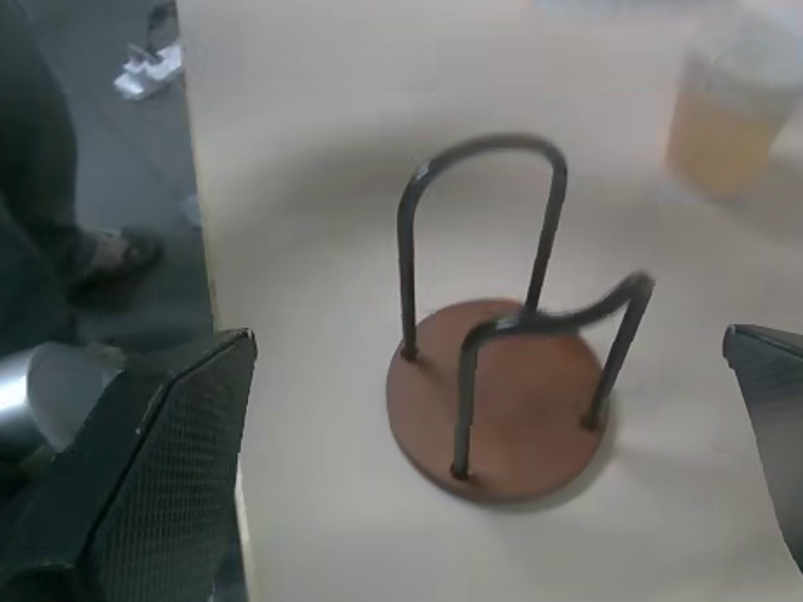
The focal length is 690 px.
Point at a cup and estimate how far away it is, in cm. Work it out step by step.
Pixel: (737, 120)
Edges: (685, 70), (781, 129)
Size in pixels = √((781 − 685)² + (129 − 70)²) = 113 px
True size ≈ 6.4 cm
Depth = focal length × true size ÷ size in pixels = 690 × 6.4 ÷ 113 = 39.1 cm
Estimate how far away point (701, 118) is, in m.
0.378
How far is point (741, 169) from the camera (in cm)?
39.8
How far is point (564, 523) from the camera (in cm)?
29.2
